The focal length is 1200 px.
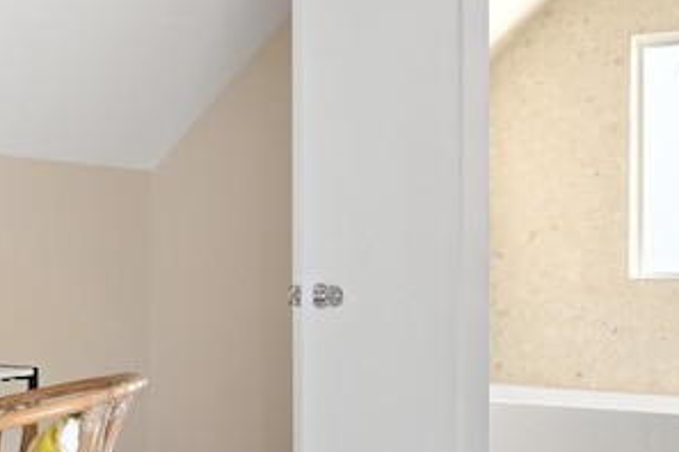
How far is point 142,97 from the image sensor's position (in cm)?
372

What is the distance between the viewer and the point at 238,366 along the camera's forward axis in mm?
3934

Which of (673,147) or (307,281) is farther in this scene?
(673,147)

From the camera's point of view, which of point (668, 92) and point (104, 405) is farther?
point (668, 92)

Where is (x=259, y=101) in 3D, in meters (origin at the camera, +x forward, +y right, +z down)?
(3.92, -0.26, -0.40)

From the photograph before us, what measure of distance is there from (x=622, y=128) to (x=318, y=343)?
269 centimetres

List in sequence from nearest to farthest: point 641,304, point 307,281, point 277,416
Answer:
point 307,281, point 277,416, point 641,304

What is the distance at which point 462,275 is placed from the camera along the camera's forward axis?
3.42 meters

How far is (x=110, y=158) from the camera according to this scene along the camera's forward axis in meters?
3.86

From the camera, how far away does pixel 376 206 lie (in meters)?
3.24

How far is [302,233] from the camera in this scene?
3.09m

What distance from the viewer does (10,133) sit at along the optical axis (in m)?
3.40

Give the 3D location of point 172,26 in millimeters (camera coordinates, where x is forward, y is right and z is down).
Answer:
(3540, -492, -588)

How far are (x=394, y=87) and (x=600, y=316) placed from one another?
2391 mm

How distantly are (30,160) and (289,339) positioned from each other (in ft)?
3.24

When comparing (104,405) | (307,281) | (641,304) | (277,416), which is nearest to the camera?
(104,405)

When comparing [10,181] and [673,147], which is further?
[673,147]

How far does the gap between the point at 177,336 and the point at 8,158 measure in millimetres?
915

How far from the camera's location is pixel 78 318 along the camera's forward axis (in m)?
3.74

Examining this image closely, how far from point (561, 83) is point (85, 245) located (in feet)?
8.35

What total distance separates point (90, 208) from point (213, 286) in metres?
0.49

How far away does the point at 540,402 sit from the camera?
469 centimetres

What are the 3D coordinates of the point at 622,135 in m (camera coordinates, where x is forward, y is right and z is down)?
(5.35, 1.23, -0.39)
